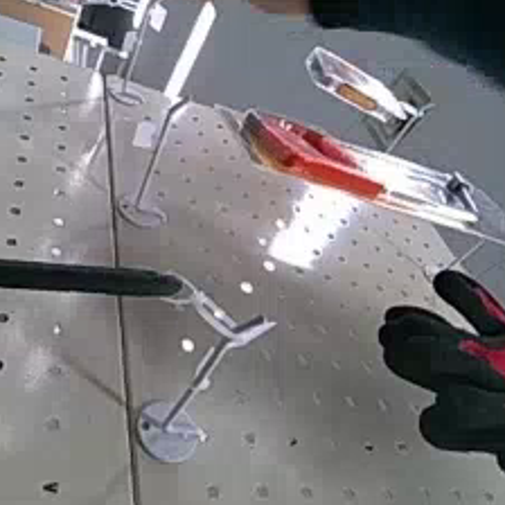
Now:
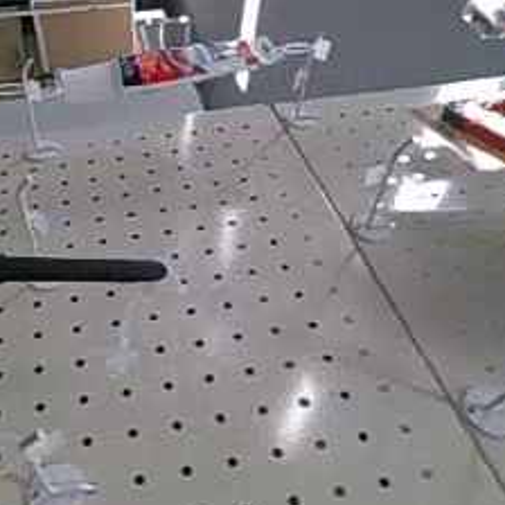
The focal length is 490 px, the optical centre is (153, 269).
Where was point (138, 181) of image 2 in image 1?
out of view
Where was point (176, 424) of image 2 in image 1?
out of view
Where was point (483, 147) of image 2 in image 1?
[267, 155]
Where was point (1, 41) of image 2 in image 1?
out of view
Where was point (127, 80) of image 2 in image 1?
out of view
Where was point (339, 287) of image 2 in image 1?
[67, 252]
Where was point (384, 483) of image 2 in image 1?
out of view
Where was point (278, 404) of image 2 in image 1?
out of view
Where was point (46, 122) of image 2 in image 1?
out of view
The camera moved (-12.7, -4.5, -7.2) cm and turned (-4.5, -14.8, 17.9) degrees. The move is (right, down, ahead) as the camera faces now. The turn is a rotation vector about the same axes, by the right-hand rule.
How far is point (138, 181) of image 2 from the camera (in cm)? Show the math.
In image 1: out of view, so can't triangulate
Estimated depth ≈ 47.6 cm
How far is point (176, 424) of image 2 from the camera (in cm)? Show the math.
In image 1: out of view, so can't triangulate
Estimated depth ≈ 31.7 cm
